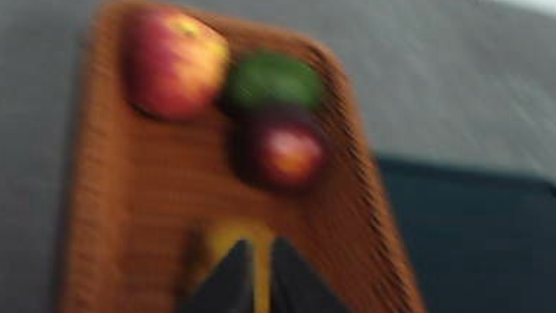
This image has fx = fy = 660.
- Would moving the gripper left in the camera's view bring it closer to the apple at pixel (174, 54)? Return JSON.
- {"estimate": "yes"}
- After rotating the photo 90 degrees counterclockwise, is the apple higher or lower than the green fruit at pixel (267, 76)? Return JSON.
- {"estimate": "lower"}
